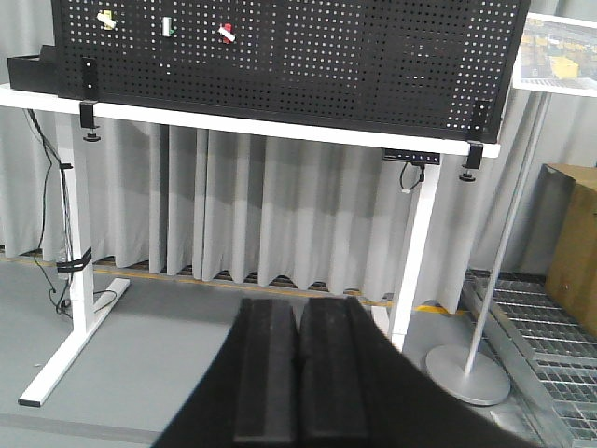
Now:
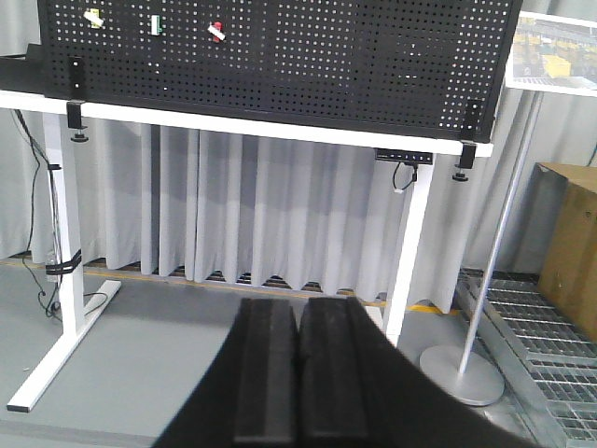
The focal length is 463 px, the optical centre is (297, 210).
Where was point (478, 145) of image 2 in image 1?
[485, 145]
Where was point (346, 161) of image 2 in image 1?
[353, 162]
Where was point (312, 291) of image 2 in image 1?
[319, 291]
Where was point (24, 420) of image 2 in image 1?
[35, 414]
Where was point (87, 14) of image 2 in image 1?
[100, 16]
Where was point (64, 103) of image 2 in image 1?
[77, 103]
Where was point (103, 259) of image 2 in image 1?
[112, 258]
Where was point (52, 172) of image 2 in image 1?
[64, 171]
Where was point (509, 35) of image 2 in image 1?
[517, 35]
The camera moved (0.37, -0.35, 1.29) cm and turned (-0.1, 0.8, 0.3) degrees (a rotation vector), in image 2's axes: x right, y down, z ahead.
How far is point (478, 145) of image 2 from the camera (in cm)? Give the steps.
Same point in image 1: (485, 145)
Lens distortion: small
With the camera's turn undone = (485, 145) rotated by (0.1, -0.8, -0.3) degrees = (477, 144)
Shift in x = 477 - 478 = -1 px, too small to triangulate
Depth by eye: about 105.1 cm
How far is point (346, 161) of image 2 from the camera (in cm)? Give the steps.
Same point in image 1: (353, 162)
Lens distortion: small
With the camera's turn undone = (353, 162) rotated by (0.1, -0.8, -0.3) degrees = (346, 161)
Shift in x = 346 - 346 = 0 px, too small to triangulate
Depth by eye: about 177.4 cm
